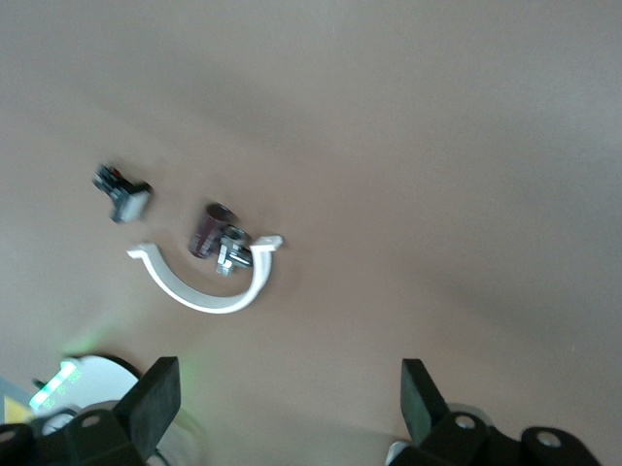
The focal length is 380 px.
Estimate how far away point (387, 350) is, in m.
0.447
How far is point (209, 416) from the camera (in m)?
0.599
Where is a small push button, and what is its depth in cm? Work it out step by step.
Position in the image: (120, 190)
Edge pixels: (94, 185), (144, 209)
Span in pixels = √((144 - 94)² + (209 - 185)²) = 55 px
True span ≈ 6.1 cm
Distance = focal length × true span / span in pixels = 380 × 6.1 / 55 = 42.1 cm
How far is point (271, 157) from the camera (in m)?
0.378
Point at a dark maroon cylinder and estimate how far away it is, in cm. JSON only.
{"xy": [208, 229], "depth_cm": 40.8}
